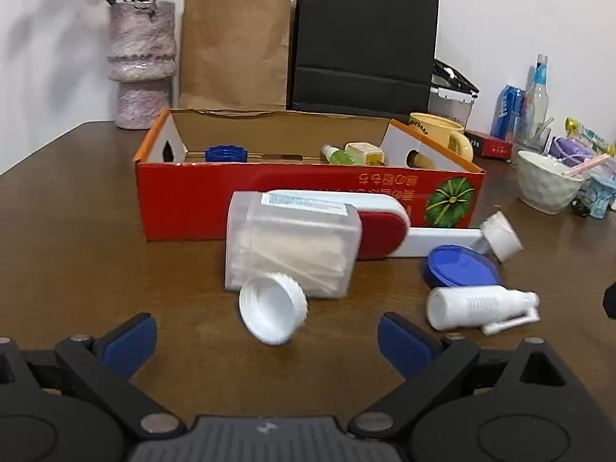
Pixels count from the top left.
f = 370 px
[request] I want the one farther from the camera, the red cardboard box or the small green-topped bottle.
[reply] small green-topped bottle
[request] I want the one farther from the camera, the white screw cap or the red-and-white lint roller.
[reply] red-and-white lint roller
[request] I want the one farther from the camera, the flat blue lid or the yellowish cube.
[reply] yellowish cube
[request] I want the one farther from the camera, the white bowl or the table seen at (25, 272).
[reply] white bowl
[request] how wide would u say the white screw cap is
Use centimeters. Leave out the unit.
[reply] 4.2
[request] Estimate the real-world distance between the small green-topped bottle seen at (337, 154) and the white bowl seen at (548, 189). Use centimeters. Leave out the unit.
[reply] 31.8
